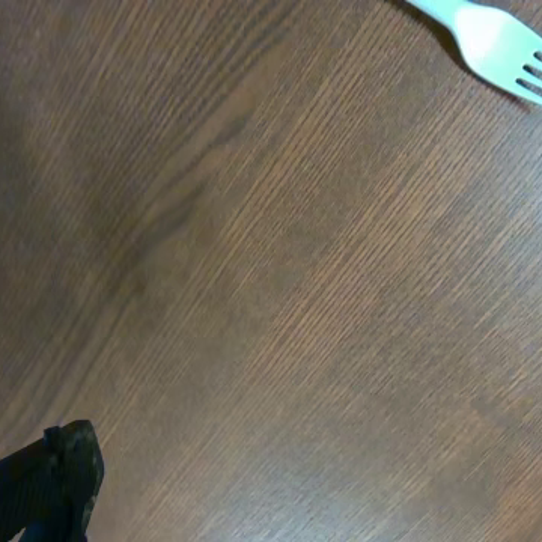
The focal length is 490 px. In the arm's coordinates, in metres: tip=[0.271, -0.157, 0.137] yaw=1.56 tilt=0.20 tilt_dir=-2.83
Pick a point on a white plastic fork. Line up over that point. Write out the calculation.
White plastic fork: pixel (502, 47)
Where the gripper would land: (356, 269)
Offset right in the picture: about 0.060 m
Offset up in the picture: about 0.099 m
Picture right, in the arm's axes = (cos(yaw), sin(yaw)) = (cos(1.56), sin(1.56)) = (0.011, 1.000)
Picture up, in the arm's axes = (-sin(yaw), cos(yaw)) = (-1.000, 0.011)
Move = offset right * picture right + offset up * picture up = 0.060 * (0.011, 1.000) + 0.099 * (-1.000, 0.011) = (-0.098, 0.061) m
New position = tip + move = (0.271, -0.157) + (-0.098, 0.061) = (0.173, -0.096) m
Distance to move = sqrt((-0.098)^2 + 0.061^2) = 0.115 m
Lined up to begin with (within 0.02 m)? 0.115 >= 0.02, so no
